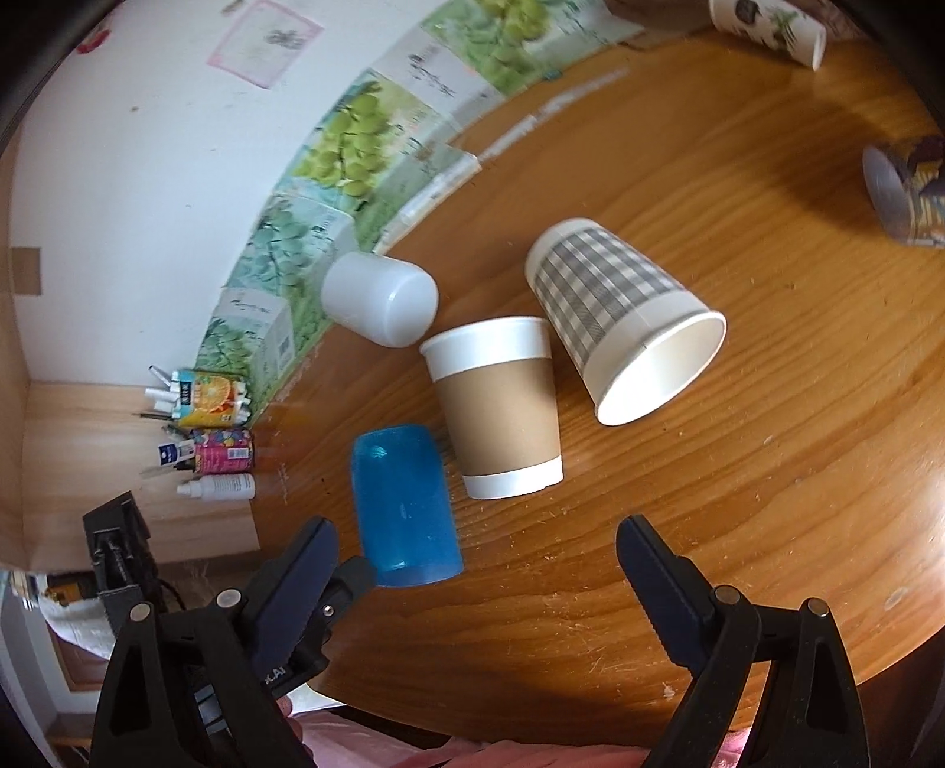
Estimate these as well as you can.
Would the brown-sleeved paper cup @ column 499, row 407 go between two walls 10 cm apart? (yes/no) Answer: Yes
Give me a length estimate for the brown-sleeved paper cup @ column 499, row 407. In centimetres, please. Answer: I'd guess 8 cm.
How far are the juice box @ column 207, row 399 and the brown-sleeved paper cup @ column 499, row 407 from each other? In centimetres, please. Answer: Roughly 49 cm in a straight line.
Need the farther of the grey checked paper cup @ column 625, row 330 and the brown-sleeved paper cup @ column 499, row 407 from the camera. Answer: the brown-sleeved paper cup
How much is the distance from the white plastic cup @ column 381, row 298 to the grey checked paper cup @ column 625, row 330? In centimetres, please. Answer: About 17 cm apart.
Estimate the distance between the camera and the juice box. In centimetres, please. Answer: It's about 43 cm away.
